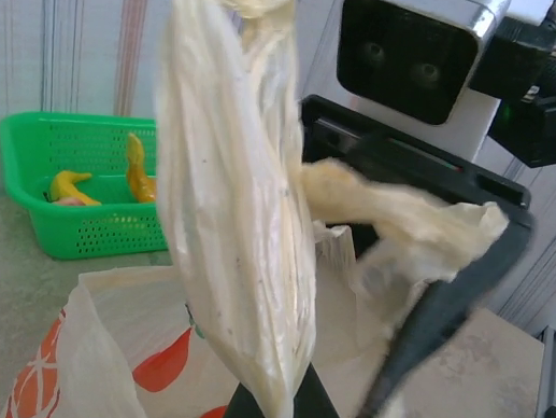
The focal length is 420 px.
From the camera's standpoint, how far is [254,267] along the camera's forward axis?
0.257 feet

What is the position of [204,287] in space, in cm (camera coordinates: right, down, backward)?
(-1.4, 1.5, -8.1)

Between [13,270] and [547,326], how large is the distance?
80.9 centimetres

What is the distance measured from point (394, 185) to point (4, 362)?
0.39m

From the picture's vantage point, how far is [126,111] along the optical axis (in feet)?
2.40

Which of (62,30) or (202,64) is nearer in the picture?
(202,64)

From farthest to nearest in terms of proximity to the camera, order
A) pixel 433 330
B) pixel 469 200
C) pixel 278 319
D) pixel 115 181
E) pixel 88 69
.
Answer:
1. pixel 115 181
2. pixel 88 69
3. pixel 469 200
4. pixel 433 330
5. pixel 278 319

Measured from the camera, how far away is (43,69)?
0.58 m

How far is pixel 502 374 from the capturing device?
1.871ft

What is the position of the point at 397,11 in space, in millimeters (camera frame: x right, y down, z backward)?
(33, -54, -116)

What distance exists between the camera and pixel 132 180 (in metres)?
0.57

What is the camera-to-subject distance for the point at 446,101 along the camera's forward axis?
13.1 centimetres

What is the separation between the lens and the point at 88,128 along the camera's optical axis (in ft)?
2.10

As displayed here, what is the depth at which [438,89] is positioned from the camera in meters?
0.13

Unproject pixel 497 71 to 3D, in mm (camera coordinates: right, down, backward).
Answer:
(66, -41, -127)

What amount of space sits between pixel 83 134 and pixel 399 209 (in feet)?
2.08

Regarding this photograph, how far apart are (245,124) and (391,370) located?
0.08 metres

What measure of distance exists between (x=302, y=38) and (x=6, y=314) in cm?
69.5

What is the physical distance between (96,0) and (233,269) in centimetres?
65.1

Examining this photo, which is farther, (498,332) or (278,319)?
(498,332)

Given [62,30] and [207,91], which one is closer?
[207,91]

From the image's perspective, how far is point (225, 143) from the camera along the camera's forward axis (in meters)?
0.09

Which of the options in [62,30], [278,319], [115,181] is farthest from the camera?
[115,181]
